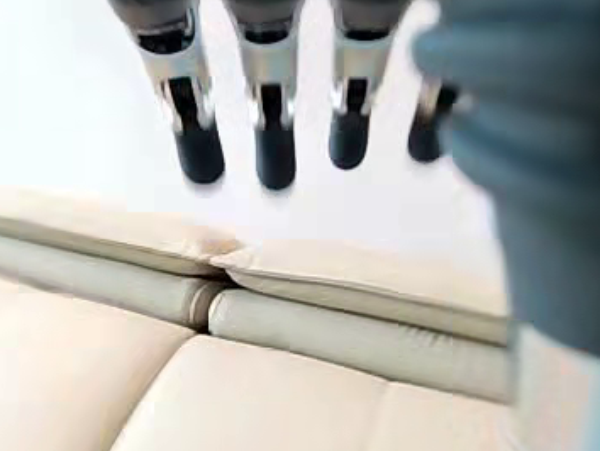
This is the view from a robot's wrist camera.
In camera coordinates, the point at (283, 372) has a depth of 52.8 centimetres.
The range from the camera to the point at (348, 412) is 47.0 centimetres.
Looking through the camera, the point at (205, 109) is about 15.8 centimetres away.
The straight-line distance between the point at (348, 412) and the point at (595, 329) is 44.1 centimetres.
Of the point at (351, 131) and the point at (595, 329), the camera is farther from the point at (351, 131).
